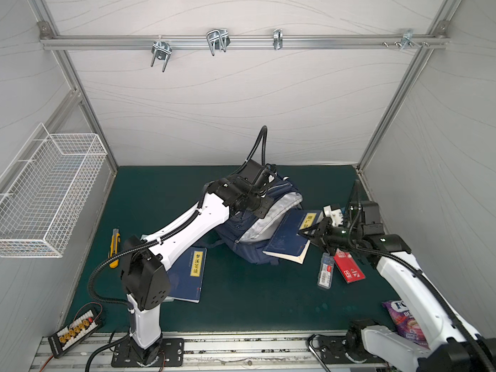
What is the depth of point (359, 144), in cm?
118.4
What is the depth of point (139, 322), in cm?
56.0
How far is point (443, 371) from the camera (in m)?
0.411
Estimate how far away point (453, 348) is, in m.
0.392
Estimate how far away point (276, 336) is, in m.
0.789
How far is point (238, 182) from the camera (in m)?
0.630
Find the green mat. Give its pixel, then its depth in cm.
(133, 190), 115.9 cm
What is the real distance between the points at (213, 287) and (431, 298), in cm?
60.5
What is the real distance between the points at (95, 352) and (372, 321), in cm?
71.9
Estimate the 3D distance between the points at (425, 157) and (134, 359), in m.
1.094
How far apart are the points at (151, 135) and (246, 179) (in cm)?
66.2
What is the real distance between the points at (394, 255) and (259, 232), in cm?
36.0
